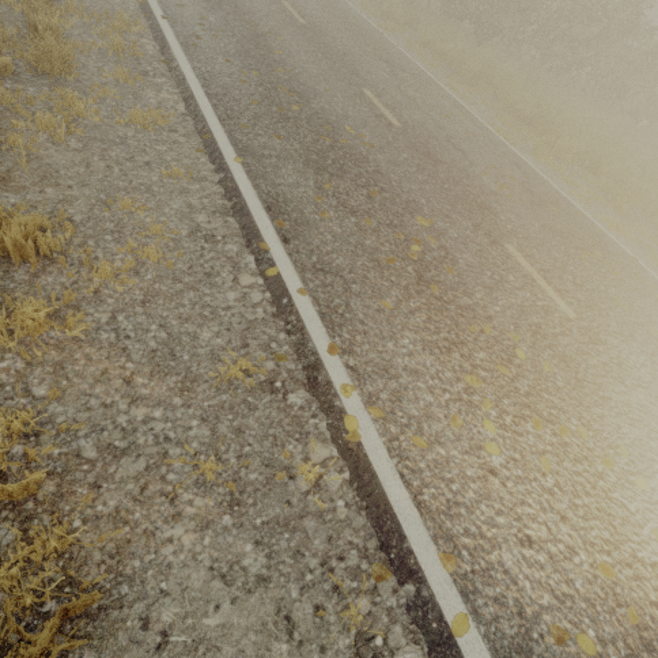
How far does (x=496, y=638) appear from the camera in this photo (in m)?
2.86

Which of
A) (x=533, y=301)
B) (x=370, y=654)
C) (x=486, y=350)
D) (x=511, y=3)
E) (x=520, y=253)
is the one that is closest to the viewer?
(x=370, y=654)

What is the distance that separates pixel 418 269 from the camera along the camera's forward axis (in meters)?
5.28

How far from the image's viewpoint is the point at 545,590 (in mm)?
3127

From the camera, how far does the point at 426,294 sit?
5.01 m

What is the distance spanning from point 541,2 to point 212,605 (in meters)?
21.4

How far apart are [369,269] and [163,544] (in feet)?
11.0

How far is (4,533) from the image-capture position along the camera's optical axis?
2.67 m

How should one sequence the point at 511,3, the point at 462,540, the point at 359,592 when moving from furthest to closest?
the point at 511,3, the point at 462,540, the point at 359,592

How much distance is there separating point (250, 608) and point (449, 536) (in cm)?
147

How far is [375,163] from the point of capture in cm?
683

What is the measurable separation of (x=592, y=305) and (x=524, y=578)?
4.28 m

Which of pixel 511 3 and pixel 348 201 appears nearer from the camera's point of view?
pixel 348 201

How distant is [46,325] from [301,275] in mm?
2274

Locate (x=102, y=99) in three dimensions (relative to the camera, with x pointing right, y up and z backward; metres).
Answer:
(-3.05, 3.12, -6.09)

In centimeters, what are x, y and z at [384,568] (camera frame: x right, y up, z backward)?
(39, -166, -303)

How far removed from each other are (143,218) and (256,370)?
7.41 feet

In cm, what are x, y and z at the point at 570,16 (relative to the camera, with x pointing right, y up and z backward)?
(935, 1207, -1597)

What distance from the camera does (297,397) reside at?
3.81 meters

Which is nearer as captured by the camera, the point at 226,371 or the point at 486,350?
the point at 226,371

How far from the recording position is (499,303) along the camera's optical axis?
5293mm

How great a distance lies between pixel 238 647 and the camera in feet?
8.56

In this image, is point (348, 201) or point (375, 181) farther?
point (375, 181)
